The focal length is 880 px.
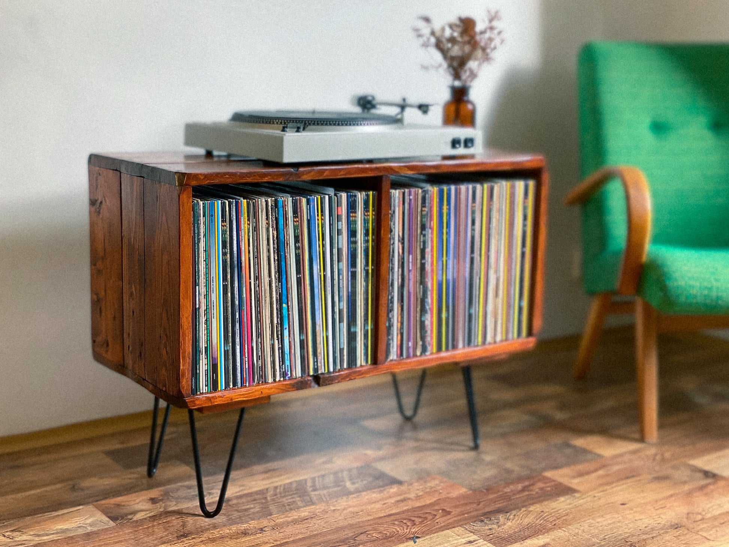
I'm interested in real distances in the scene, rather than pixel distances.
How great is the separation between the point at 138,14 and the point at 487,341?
38.9 inches

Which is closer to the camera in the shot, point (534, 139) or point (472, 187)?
point (472, 187)

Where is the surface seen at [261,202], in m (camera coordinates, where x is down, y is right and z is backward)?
(-0.12, -0.17, -1.44)

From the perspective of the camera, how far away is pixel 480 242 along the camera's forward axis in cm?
171

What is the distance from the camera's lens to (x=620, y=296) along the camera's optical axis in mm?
2711

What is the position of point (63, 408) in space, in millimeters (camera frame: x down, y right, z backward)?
(290, -645, -1879)

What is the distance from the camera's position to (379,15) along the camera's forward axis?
2135mm

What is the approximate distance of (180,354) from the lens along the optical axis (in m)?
1.38

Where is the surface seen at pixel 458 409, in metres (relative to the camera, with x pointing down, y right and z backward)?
(0.33, 0.23, -2.11)

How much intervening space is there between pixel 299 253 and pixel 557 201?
1289mm

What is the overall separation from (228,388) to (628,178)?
98 centimetres

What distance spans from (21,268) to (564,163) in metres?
1.53

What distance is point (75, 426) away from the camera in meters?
1.89

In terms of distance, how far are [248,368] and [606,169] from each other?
3.30 feet

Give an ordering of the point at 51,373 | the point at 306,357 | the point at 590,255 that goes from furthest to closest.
the point at 590,255 > the point at 51,373 > the point at 306,357

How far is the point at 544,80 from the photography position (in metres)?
2.46

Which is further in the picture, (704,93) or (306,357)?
(704,93)

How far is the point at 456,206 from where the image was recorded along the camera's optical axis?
1.67 meters

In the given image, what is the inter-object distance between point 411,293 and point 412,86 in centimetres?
77

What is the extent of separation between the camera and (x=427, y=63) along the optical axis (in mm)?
2229

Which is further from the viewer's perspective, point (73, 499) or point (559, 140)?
point (559, 140)

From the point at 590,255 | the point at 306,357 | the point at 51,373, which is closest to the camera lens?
the point at 306,357

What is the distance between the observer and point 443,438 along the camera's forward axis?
1.92 meters
